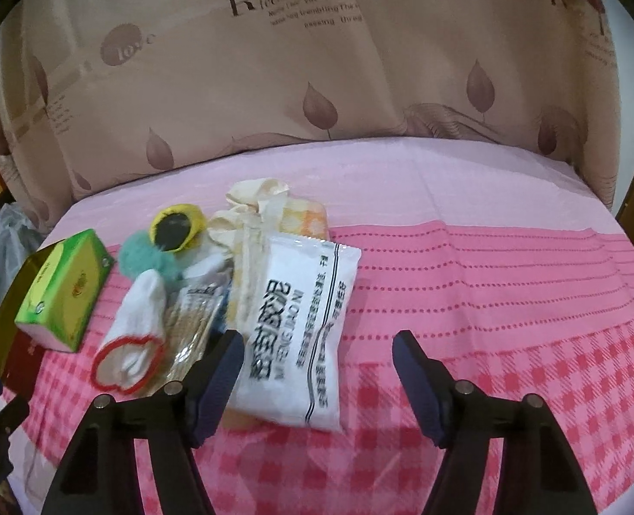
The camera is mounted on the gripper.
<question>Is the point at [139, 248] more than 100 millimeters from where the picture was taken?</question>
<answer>Yes</answer>
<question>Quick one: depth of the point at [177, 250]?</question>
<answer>Roughly 19.5 centimeters.</answer>
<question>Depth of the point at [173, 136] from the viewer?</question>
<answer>Depth: 36.2 centimeters.</answer>
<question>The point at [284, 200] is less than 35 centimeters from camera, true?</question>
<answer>Yes</answer>
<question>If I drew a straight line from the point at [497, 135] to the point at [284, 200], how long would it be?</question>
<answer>About 36.5 centimeters apart.</answer>
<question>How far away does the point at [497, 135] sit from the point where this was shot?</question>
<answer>Roughly 32.3 centimeters from the viewpoint.</answer>
